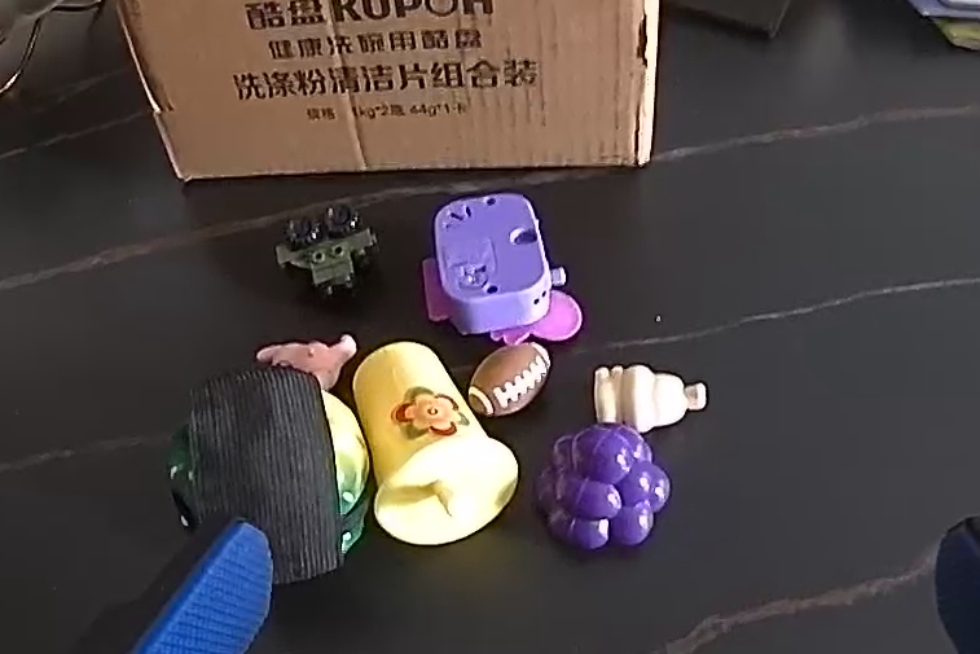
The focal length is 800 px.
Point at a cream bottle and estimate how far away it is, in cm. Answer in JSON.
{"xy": [647, 399], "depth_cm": 25.2}
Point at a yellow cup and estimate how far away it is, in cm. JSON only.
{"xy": [434, 461], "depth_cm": 21.0}
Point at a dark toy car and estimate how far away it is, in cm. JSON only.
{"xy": [326, 250], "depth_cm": 29.7}
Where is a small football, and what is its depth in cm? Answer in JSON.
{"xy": [514, 380], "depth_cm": 25.8}
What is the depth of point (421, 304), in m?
0.30
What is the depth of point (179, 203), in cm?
35.2
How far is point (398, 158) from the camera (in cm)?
35.6
